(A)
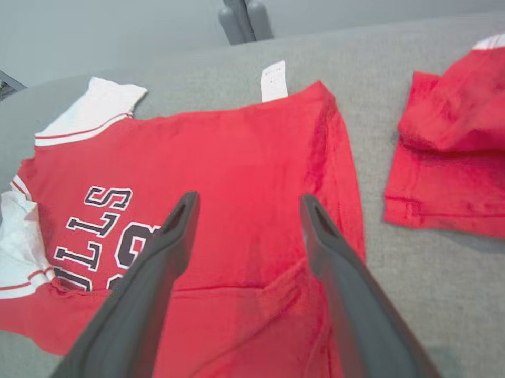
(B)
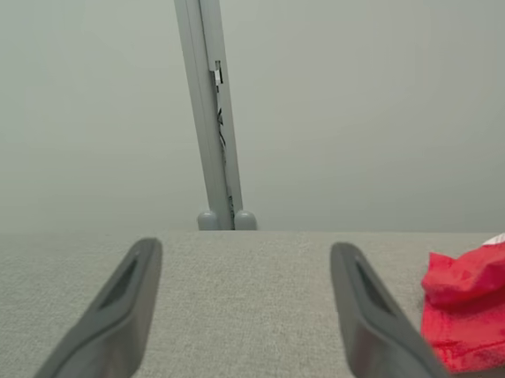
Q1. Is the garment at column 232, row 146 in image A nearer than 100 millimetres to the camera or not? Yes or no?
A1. no

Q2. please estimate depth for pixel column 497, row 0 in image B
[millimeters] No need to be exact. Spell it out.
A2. five hundred seventy-nine millimetres

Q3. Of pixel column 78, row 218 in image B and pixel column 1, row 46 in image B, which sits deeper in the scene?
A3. pixel column 78, row 218 in image B

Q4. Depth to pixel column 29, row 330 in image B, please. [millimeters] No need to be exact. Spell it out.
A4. three hundred twenty-one millimetres

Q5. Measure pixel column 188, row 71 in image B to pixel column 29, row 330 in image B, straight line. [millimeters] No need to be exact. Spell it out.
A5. four hundred ninety-one millimetres

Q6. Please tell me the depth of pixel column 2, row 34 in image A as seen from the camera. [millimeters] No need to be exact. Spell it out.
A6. seven hundred fifty-one millimetres

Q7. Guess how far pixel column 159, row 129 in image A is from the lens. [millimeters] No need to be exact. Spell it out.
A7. two hundred seventy-five millimetres

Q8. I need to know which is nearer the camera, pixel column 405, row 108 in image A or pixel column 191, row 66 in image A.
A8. pixel column 405, row 108 in image A

